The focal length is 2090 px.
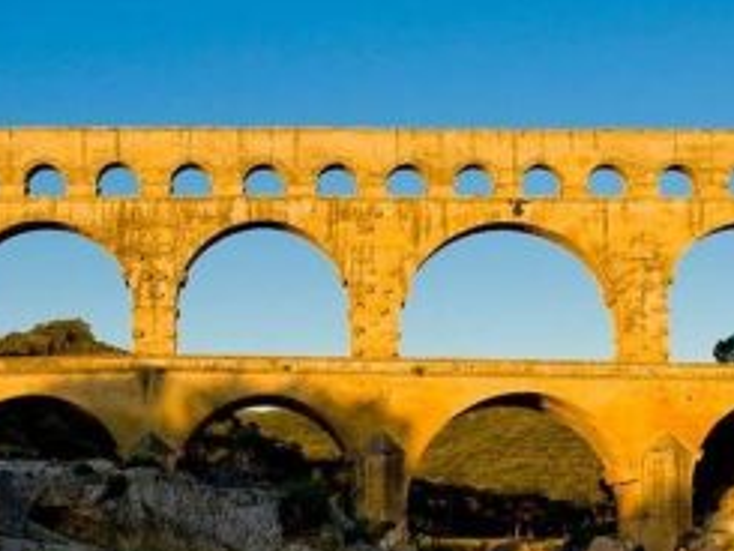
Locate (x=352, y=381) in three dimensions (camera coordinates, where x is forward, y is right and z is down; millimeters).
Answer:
(59700, -438, 3029)

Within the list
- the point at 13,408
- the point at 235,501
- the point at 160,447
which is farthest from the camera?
the point at 13,408

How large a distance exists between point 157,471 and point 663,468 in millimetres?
29610

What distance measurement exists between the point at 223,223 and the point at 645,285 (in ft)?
41.7

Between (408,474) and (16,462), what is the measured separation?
29.7 m

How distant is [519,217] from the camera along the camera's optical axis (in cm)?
6298

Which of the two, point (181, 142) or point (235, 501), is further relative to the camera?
point (181, 142)

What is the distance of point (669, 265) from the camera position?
6289 centimetres

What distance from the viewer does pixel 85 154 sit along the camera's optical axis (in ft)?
209

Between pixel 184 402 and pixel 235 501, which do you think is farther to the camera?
pixel 184 402

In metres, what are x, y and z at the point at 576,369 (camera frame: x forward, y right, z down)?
(60.24, 5.98, 2.69)

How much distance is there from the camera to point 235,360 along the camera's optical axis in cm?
5936

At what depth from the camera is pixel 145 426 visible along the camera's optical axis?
58087 mm

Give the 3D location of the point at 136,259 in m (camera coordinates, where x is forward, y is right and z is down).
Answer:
(62.08, -6.88, -0.49)

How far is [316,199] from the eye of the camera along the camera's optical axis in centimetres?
6253

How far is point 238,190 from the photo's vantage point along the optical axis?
63.5 metres

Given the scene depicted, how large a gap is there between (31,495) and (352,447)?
30.3 meters

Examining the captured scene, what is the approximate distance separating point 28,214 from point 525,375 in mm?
15627

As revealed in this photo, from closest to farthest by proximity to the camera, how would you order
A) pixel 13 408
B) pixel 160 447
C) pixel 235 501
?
pixel 235 501 < pixel 160 447 < pixel 13 408

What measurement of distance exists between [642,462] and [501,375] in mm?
4644

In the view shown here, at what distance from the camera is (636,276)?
62.7 m

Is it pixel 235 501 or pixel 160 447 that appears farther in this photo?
pixel 160 447

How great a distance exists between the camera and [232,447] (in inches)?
3037
